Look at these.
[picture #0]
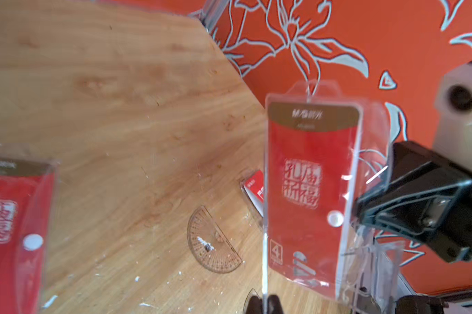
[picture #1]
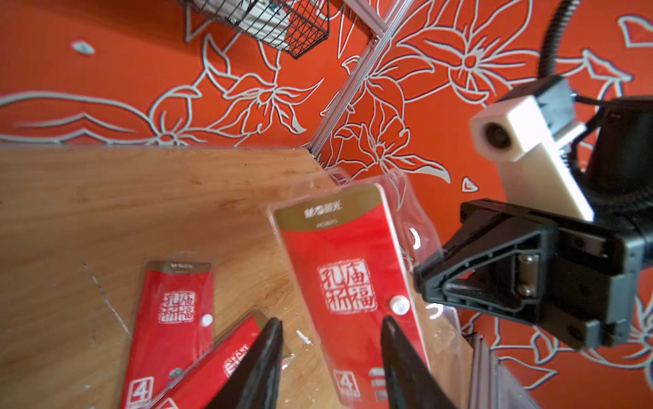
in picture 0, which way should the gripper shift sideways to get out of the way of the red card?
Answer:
Left
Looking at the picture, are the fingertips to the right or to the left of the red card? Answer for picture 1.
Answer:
Right
